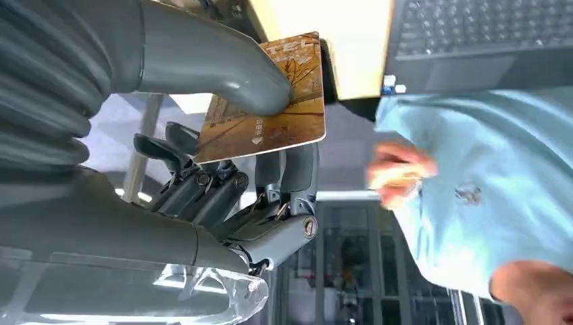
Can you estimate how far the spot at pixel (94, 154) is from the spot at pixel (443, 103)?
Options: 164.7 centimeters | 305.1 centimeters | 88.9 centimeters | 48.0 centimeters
305.1 centimeters
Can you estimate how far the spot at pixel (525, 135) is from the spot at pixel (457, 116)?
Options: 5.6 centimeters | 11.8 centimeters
11.8 centimeters
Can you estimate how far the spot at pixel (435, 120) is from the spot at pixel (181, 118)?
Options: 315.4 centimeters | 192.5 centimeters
192.5 centimeters
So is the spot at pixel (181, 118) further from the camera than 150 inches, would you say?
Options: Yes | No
No
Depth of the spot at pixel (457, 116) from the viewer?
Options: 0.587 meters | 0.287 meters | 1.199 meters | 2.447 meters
0.587 meters
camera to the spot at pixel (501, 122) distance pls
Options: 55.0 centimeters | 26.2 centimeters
55.0 centimeters
